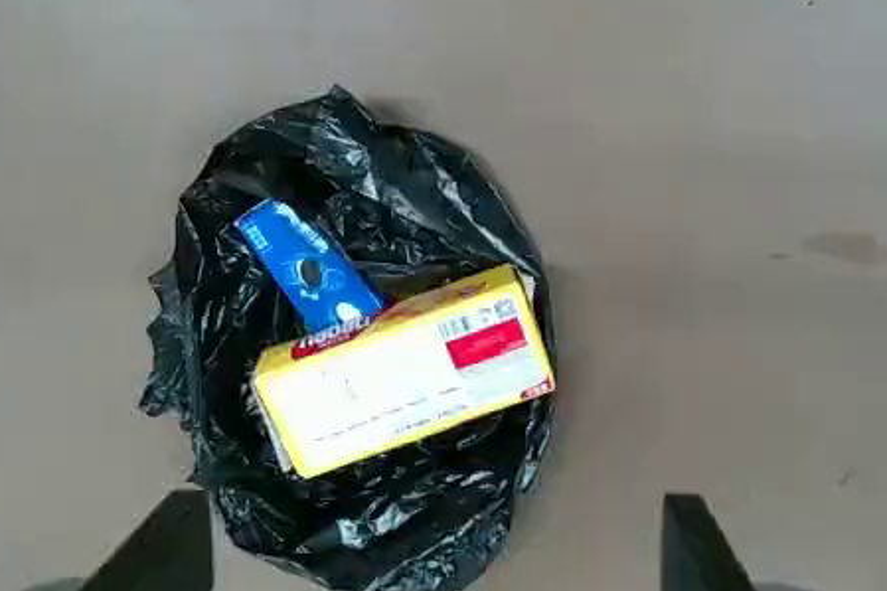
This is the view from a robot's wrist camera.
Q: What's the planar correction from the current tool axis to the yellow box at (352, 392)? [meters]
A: You'd move 0.090 meters to the left and 0.095 meters down.
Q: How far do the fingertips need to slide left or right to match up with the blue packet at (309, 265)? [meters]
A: From here, 0.123 meters to the left.
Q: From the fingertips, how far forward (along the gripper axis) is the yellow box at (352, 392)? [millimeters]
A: 380 millimeters forward.
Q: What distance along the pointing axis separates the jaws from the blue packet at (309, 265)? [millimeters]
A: Looks like 398 millimeters.
